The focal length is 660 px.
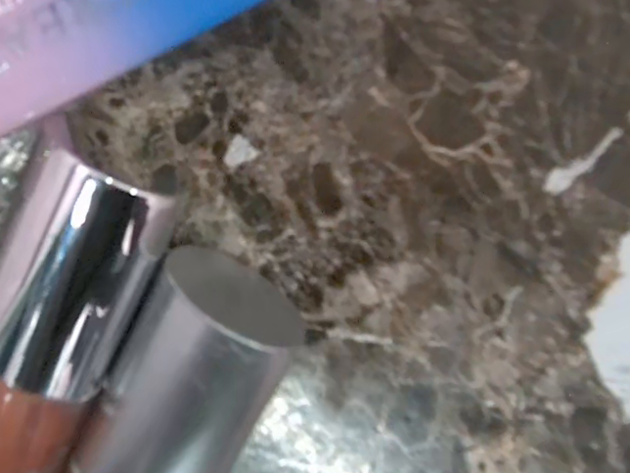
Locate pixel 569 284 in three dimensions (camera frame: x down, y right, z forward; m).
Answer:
(0.006, 0.038, 0.113)

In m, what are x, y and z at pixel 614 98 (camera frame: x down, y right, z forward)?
(-0.019, 0.042, 0.103)

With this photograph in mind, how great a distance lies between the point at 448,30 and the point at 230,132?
3.4 centimetres

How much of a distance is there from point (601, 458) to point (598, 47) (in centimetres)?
6.5

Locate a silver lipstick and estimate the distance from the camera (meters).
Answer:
(180, 394), 0.090 meters

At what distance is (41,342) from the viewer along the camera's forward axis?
3.40 inches

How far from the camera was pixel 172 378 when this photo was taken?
8.9 cm

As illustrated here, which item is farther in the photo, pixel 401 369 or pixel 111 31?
pixel 401 369

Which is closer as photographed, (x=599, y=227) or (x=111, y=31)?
(x=111, y=31)

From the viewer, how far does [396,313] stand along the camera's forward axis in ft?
0.37

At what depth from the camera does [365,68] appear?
0.321 ft

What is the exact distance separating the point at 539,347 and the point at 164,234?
6.4 centimetres

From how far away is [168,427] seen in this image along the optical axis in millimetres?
91

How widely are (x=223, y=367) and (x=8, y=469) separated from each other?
0.04 metres

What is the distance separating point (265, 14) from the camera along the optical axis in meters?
0.09

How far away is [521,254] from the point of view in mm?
110

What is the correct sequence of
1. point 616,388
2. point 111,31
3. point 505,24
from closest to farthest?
point 111,31
point 505,24
point 616,388

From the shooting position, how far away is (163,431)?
91 mm
